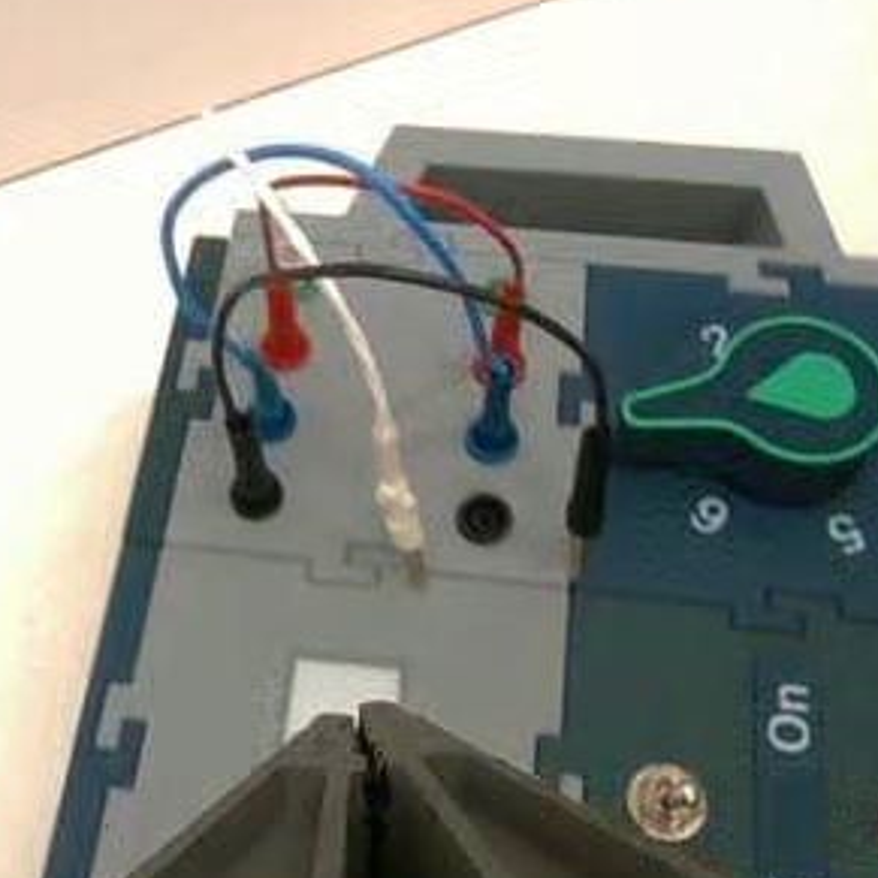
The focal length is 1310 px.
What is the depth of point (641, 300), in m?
0.345
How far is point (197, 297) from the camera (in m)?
0.352
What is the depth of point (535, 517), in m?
0.316
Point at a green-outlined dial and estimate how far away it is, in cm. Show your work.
Position in the image: (785, 411)
Edge pixels: (734, 484), (789, 314)
Apparent size = sqrt((789 - 734)**2 + (484 - 314)**2) = 179 px
Actual size ~ 4.4 cm
Depth = focal length * actual size / apparent size = 1310 * 4.4 / 179 = 32.2 cm
